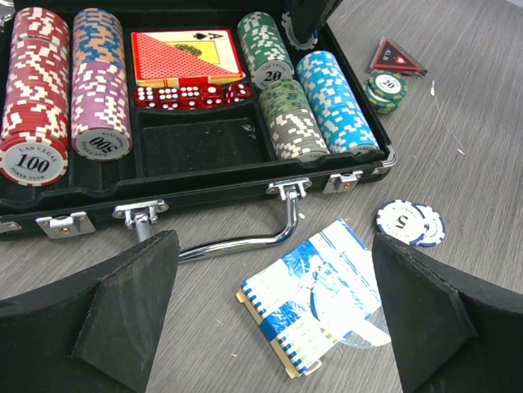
**How far does the red triangle located at column 162, row 61 sit from the gripper fingertips?**
Around 231 mm to the red triangle located at column 162, row 61.

**pointing line of jaws within 20 mm of the dice located at column 239, row 93
True or false?**
false

**Test item: indicate whether the red triangular marker located at column 392, row 59 is located left or right of the gripper.**
For the red triangular marker located at column 392, row 59, it's right.

**How far ahead, along the approach direction, is the red triangular marker located at column 392, row 59 from the gripper fingers?**
I'd say 295 mm.

**how much further forward from fingertips to the dice located at column 239, row 93**
183 mm.

